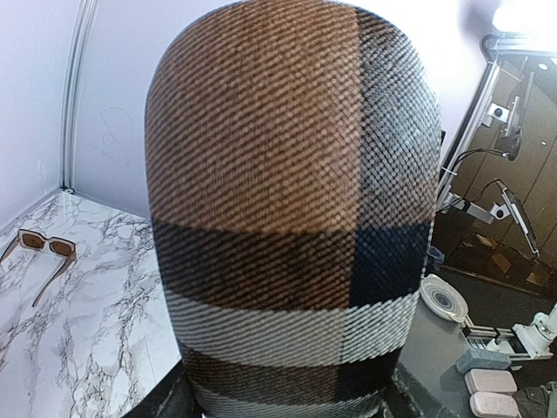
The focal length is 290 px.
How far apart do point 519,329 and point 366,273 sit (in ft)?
3.659

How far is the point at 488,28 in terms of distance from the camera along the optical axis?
1.718ft

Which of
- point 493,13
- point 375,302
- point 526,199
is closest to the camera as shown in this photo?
point 375,302

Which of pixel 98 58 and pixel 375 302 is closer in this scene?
pixel 375 302

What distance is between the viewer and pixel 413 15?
0.535 metres

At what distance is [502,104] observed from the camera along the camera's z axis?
598 mm

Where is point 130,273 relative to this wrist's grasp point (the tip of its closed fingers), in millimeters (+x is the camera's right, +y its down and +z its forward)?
(-309, 63, 437)

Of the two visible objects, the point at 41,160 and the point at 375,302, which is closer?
the point at 375,302

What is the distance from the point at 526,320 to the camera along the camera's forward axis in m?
2.642

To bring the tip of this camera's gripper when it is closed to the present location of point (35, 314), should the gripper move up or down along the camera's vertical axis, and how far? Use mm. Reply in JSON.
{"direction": "down", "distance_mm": 115}

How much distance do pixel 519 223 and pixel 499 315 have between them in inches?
117.58

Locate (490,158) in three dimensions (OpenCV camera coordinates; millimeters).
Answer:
(2065, -561, 2414)

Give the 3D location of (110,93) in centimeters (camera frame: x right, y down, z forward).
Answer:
(-44.5, -31.2, 62.4)

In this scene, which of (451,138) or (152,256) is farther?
(451,138)

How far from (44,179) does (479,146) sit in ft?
3.996

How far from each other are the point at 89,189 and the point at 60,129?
7.91 inches

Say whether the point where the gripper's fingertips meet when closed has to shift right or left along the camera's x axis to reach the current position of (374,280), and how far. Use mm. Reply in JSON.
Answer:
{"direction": "right", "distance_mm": 16}

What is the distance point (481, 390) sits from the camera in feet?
1.568

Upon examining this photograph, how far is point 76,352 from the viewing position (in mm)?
341

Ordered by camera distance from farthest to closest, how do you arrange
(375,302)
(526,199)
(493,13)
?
(526,199), (493,13), (375,302)

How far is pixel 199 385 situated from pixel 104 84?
80.1 cm

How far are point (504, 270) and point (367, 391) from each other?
169.49 inches

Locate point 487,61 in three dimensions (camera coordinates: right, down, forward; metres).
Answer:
(0.531, -0.400, 0.568)

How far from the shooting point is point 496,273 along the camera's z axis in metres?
3.162

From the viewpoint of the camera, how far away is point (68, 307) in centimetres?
39.9

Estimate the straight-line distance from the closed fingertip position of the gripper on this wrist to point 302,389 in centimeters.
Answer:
3.9

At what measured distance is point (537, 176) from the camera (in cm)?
245.3
